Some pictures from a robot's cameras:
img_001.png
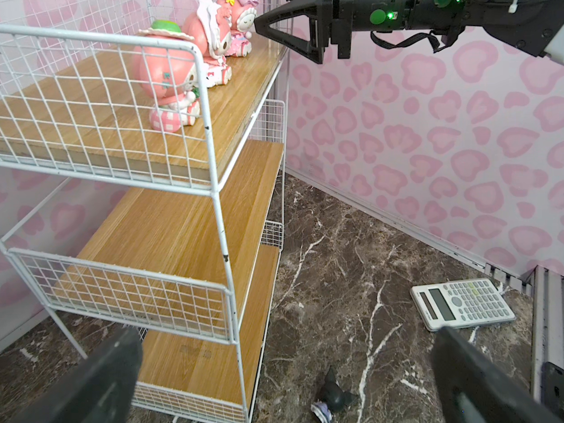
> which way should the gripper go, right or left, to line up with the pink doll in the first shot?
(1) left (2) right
1
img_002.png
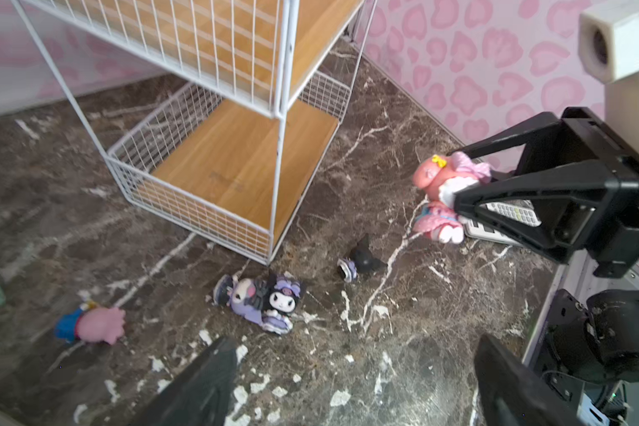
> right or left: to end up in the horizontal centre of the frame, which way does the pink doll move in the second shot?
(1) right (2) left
2
